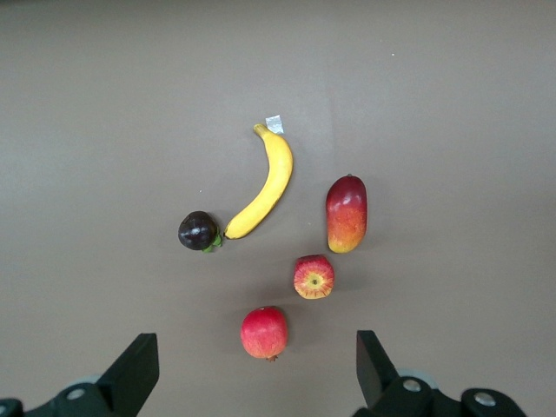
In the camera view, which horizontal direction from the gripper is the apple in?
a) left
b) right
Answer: b) right
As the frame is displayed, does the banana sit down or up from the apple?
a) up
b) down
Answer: a) up
